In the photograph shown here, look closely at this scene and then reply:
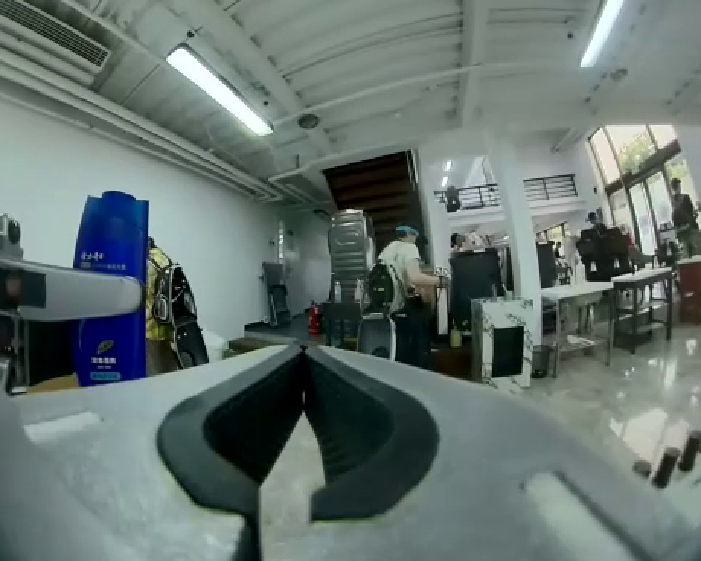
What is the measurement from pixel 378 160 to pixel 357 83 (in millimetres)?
1349

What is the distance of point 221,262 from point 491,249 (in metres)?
3.341

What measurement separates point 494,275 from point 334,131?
8.109 feet

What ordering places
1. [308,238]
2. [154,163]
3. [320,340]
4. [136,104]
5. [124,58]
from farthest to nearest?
[308,238] → [320,340] → [154,163] → [136,104] → [124,58]

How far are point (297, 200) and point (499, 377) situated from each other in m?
3.961

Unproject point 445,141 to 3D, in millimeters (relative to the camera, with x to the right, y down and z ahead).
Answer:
(1192, -1575, 2357)

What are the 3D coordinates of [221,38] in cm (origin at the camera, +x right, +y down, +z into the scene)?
(-77.3, -154.0, 81.0)

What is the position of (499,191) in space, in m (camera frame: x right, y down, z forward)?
(1.660, -0.888, 2.239)

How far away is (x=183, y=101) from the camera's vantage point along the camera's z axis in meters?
1.381

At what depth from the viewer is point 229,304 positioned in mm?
2937

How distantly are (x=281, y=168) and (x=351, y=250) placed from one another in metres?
1.652

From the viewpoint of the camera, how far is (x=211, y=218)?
101.19 inches

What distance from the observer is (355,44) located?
1209 mm

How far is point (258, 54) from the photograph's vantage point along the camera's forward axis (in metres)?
1.101

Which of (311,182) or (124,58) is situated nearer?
(124,58)

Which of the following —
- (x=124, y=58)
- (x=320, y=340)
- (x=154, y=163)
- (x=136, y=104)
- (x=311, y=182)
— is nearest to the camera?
(x=124, y=58)

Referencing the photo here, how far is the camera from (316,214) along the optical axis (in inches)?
192.45

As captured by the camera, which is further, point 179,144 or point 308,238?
point 308,238

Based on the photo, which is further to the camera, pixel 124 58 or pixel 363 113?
pixel 363 113

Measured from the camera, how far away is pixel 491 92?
1780 mm

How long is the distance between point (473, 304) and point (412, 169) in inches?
77.59

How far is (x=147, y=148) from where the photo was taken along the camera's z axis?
1.498 m

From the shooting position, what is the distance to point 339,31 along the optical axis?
1066mm
